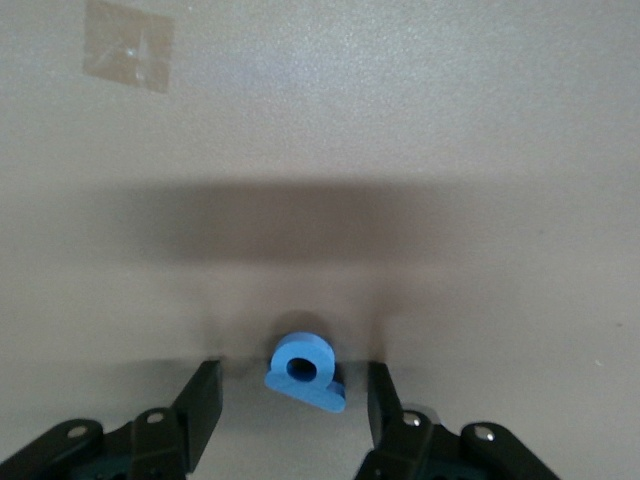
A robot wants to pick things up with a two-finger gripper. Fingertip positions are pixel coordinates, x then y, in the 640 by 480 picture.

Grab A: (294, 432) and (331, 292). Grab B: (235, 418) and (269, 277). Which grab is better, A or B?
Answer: A

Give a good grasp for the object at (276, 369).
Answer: [[291, 412], [337, 314]]

